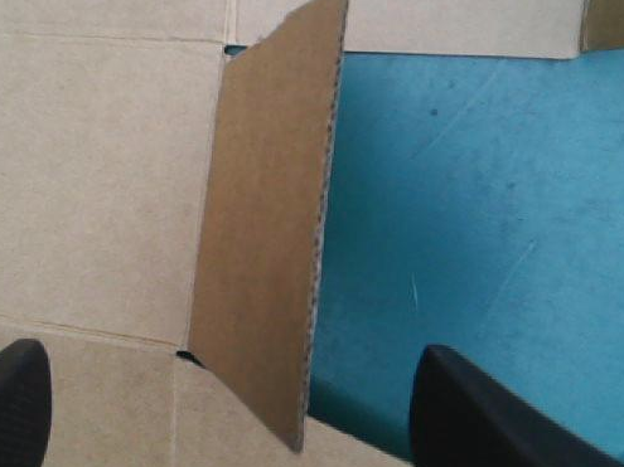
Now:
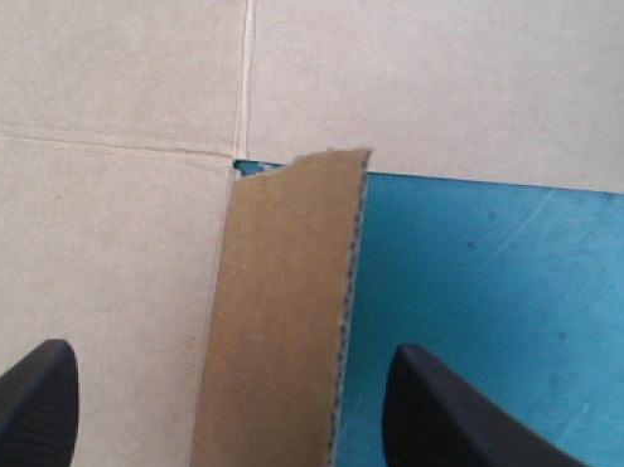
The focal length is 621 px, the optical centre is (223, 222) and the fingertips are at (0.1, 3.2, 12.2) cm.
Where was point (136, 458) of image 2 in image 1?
[143, 312]
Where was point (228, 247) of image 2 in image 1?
[221, 120]
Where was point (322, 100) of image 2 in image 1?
out of view
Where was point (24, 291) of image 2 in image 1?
[33, 174]
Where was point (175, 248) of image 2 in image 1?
[173, 128]
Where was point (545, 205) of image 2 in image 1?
[497, 73]
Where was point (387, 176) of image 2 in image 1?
[362, 54]
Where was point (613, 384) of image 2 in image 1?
[552, 225]
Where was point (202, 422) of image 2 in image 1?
[201, 272]
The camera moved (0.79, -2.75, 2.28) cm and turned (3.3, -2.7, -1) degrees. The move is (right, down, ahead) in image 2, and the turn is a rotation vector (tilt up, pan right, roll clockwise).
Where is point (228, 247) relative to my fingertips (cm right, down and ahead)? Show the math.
Match in image 1: (221, 120)
Lens distortion: small
Corrected for the turn = (221, 120) rotated by (-3.3, 2.7, 1) degrees = (252, 157)
Disparity in y = 157 − 247 = -90 px
Pixels from centre = 157 − 222 = -65 px
Depth = (focal length × move down − pixels from centre × move ahead) ÷ disparity = (621 × (-2.75) − (-65) × 2.28) ÷ (-90) = (-1707.75 − (-148.2)) ÷ (-90) = -1559.55 ÷ (-90) = 17.3 cm
Right of the camera = (x − centre x) × depth ÷ focal length = (228 − 223) × 17.3 ÷ 621 = 0.1 cm
Down from the camera = (y − centre y) × depth ÷ focal length = (247 − 222) × 17.3 ÷ 621 = 0.7 cm
From the fingertips = (right, down, depth) − fingertips = (0.1, 0.7, 17.3) − (0.1, 3.2, 12.2) = (0.0, -2.5, 5.1) cm
Between the fingers? no
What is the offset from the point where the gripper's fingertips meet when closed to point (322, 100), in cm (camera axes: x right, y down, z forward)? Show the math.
Match in image 1: out of view, so can't triangulate
Depth by eye ≈ 17.4 cm
Right of the camera = (x − centre x) × depth ÷ focal length = (322 − 223) × 17.4 ÷ 621 = 2.8 cm
Down from the camera = (y − centre y) × depth ÷ focal length = (100 − 222) × 17.4 ÷ 621 = -3.4 cm
From the fingertips = (right, down, depth) − fingertips = (2.8, -3.4, 17.4) − (0.1, 3.2, 12.2) = (2.7, -6.6, 5.2) cm
Between the fingers? no
